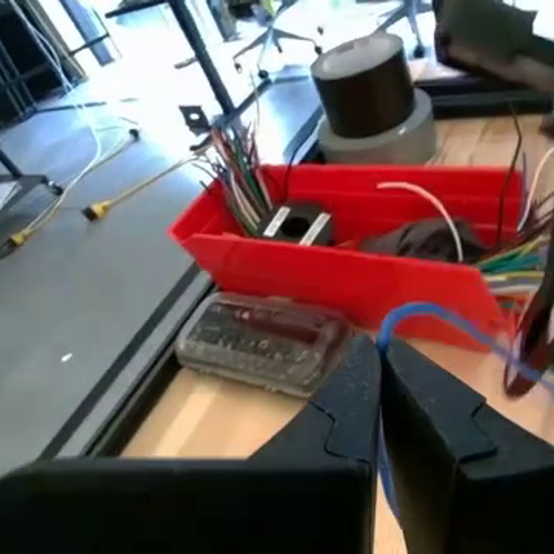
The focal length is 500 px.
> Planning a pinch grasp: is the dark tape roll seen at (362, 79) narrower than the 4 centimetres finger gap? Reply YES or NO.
NO.
